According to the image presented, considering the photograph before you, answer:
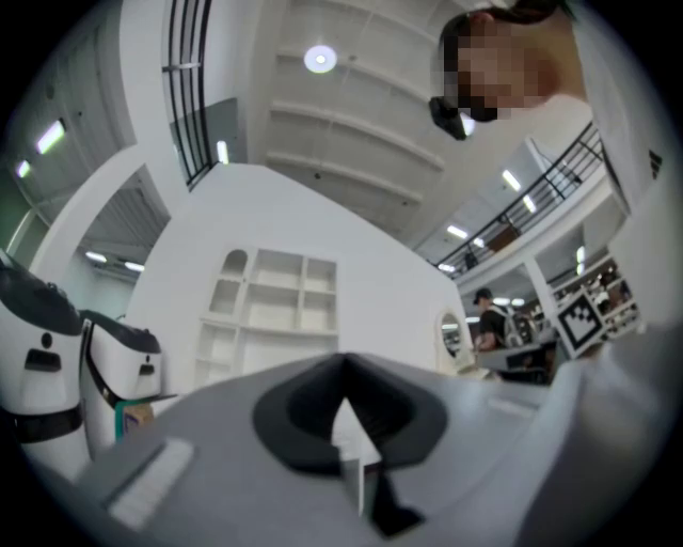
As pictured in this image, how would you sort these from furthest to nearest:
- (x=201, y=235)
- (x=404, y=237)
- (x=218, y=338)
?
(x=404, y=237) → (x=201, y=235) → (x=218, y=338)

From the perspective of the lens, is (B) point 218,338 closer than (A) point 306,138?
Yes

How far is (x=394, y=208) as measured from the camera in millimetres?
5718

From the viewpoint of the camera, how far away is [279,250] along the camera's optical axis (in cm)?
126.2

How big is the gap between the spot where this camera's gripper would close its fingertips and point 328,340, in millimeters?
1292

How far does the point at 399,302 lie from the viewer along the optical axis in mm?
1686

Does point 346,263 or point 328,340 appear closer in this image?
point 328,340

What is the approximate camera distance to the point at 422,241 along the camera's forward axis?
6.30 metres

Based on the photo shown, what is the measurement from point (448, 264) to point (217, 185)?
7.08 metres

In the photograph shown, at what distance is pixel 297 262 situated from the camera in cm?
139.0

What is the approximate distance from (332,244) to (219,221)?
1271 mm

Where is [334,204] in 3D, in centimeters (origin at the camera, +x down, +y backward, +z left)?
(-97.3, -214.2, 11.1)

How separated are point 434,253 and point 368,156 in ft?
17.34

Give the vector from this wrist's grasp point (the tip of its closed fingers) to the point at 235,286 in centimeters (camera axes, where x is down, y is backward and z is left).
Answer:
(3.8, -91.0, 77.1)

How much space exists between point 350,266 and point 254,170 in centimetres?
208.6

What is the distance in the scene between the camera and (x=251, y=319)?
3.804 feet

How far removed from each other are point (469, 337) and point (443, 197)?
17.481ft

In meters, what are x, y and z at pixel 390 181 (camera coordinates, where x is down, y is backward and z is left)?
(-3.210, -4.973, -1.641)

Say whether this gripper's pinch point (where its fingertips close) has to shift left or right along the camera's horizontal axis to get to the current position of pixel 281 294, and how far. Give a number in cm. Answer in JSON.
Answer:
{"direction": "left", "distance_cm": 50.6}

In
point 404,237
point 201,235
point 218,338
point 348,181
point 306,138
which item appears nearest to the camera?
point 218,338

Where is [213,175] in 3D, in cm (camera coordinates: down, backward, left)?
(-141.0, -172.0, 184.0)

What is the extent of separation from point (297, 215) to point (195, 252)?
115.4 cm

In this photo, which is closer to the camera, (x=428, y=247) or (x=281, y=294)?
(x=281, y=294)

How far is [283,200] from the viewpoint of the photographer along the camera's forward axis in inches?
73.24

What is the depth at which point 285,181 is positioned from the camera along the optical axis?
2.08m

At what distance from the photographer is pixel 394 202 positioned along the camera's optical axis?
5477 mm

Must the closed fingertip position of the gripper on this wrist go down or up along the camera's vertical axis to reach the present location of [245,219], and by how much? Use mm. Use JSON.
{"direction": "up", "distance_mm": 646}
